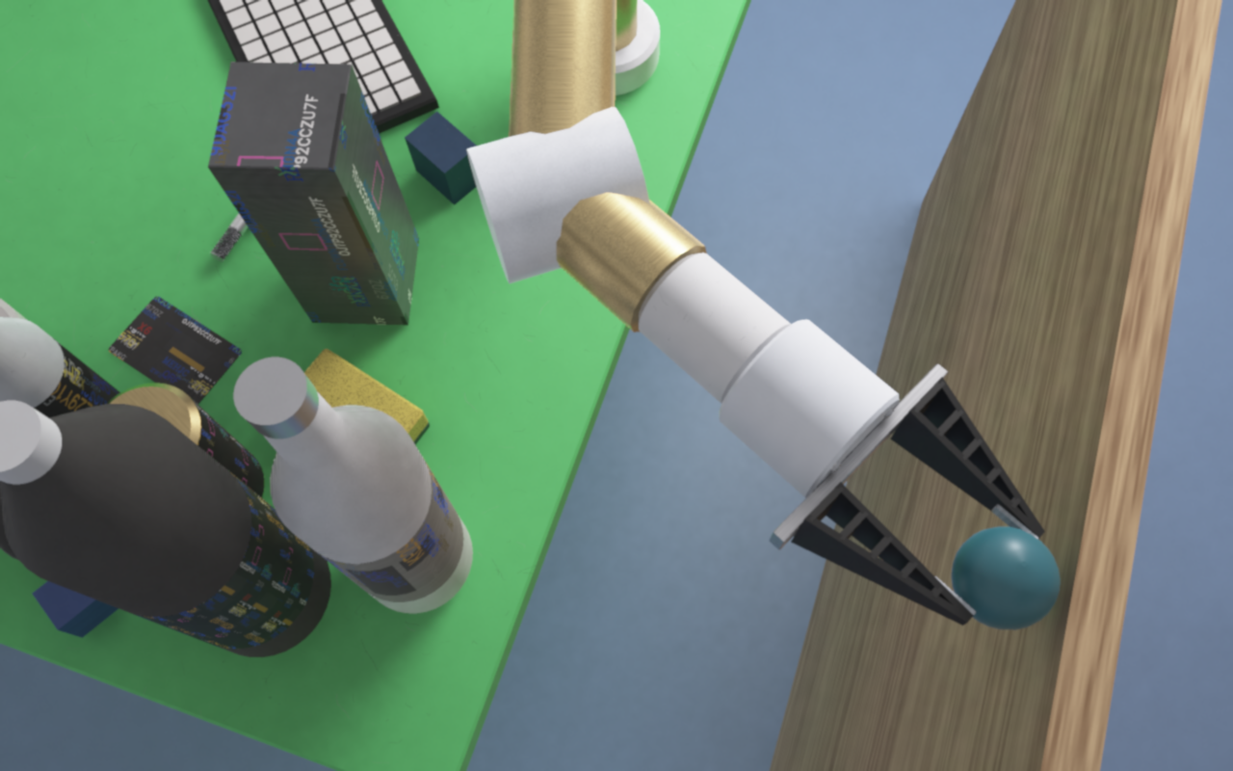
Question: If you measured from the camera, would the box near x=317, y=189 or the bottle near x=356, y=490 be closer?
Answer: The bottle.

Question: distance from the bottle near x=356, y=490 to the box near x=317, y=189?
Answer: Roughly 201 millimeters.

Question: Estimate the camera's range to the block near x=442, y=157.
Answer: Roughly 772 millimeters.

